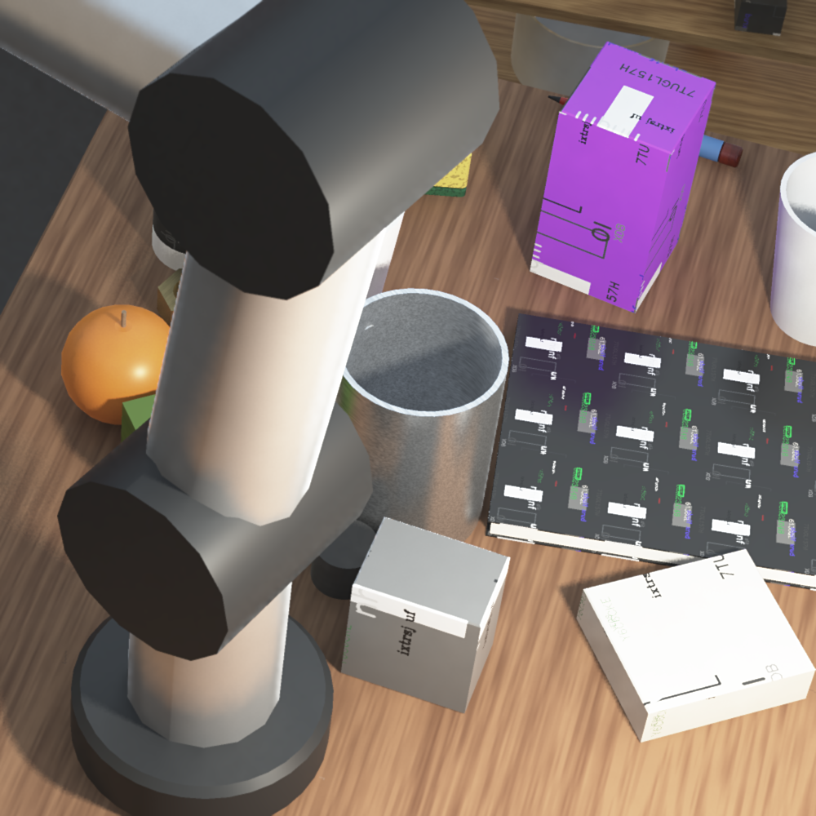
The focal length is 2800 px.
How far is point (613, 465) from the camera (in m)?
1.442
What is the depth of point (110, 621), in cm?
131.3
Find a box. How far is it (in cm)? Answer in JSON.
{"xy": [694, 645], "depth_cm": 135.1}
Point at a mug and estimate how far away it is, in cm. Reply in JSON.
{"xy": [425, 374], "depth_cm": 141.7}
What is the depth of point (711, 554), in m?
1.408
